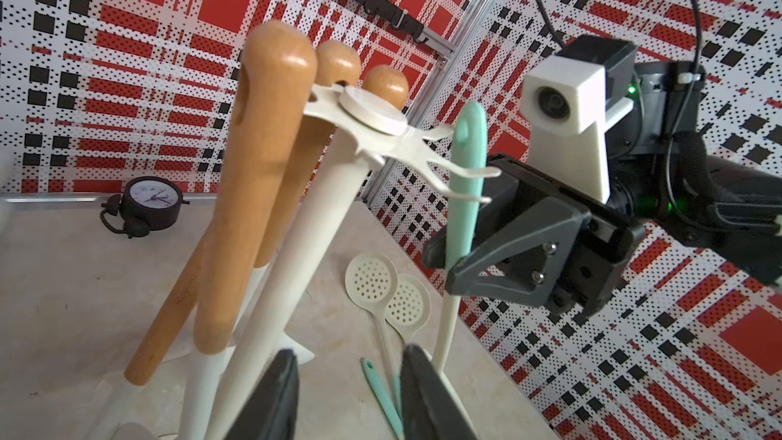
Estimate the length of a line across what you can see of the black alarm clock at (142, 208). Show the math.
Real size ≈ 8.3 cm
Edges: (125, 187), (160, 229)
Size in pixels = √((160 − 125)² + (229 − 187)²) = 55 px
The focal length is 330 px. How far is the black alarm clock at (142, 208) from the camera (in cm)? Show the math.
Depth = focal length × real size ÷ size in pixels = 330 × 8.3 ÷ 55 = 49.8 cm
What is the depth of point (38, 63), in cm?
43.1
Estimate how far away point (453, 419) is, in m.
0.067
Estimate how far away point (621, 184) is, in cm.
24.2
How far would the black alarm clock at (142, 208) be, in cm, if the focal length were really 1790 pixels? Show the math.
Depth = focal length × real size ÷ size in pixels = 1790 × 8.3 ÷ 55 = 270.1 cm
